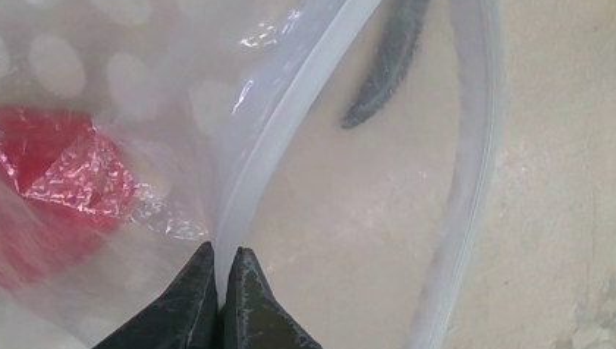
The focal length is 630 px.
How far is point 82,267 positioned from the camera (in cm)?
28.7

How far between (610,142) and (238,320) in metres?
0.342

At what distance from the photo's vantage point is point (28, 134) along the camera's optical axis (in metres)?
0.276

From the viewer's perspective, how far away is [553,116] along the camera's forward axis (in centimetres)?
36.9

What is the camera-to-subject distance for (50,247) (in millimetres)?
278

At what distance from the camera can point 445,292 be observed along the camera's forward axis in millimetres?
373

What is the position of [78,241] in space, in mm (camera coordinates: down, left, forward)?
(30, 104, 280)

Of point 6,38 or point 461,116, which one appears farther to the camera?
point 461,116

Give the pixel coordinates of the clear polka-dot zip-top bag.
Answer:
(115, 46)

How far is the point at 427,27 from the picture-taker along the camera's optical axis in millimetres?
342

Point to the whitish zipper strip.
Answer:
(321, 66)

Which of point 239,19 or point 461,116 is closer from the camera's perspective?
point 239,19

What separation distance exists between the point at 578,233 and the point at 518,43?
0.120 metres

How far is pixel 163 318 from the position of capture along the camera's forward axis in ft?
0.311

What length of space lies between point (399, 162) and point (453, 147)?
0.032 m

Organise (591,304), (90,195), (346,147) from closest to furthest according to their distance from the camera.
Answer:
1. (90,195)
2. (346,147)
3. (591,304)

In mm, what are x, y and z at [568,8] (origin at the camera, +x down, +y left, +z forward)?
(-93, -144, 359)

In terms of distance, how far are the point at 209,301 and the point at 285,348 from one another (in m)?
0.024

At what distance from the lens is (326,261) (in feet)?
1.158
